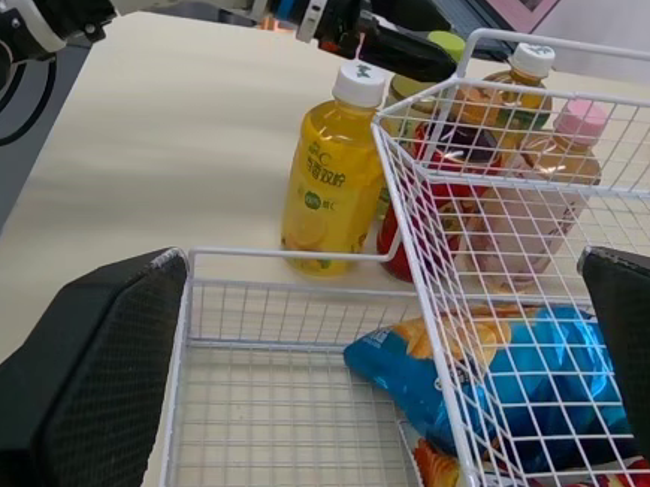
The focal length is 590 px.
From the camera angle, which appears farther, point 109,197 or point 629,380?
point 109,197

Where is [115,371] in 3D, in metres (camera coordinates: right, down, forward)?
(-0.025, 0.015, 0.071)

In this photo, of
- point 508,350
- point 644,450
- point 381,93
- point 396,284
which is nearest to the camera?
point 644,450

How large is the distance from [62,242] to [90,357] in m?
0.374

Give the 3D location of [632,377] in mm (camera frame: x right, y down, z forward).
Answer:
(46, 20, 86)

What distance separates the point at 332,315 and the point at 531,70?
0.224 m

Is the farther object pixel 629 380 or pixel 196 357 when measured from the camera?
pixel 196 357

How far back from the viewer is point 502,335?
27.8 centimetres

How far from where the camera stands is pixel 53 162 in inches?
18.31

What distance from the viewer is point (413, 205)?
0.243m

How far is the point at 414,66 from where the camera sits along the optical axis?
376 mm

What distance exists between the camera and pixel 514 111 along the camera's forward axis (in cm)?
37.2

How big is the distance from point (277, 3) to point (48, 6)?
5.36 inches

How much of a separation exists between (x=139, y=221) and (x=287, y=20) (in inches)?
7.07

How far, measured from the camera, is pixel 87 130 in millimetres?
503

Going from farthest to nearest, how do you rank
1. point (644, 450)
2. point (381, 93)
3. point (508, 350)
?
point (381, 93) > point (508, 350) > point (644, 450)

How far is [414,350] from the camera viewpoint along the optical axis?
0.996ft

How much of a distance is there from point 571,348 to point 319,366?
0.153 metres

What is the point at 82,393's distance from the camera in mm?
63

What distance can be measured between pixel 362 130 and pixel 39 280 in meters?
0.226

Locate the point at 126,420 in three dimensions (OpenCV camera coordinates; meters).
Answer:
(-0.025, 0.022, 0.075)

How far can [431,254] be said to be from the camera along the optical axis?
0.749ft

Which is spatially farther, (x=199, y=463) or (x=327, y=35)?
(x=327, y=35)
